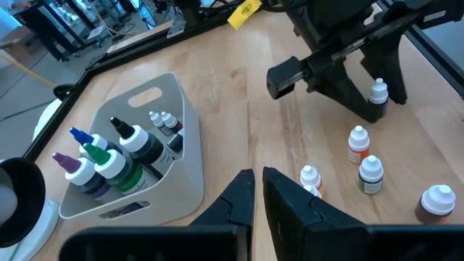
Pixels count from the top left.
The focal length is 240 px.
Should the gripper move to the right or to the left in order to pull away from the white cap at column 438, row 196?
left
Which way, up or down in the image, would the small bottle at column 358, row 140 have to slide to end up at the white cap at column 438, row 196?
down
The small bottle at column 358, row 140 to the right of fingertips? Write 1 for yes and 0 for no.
1
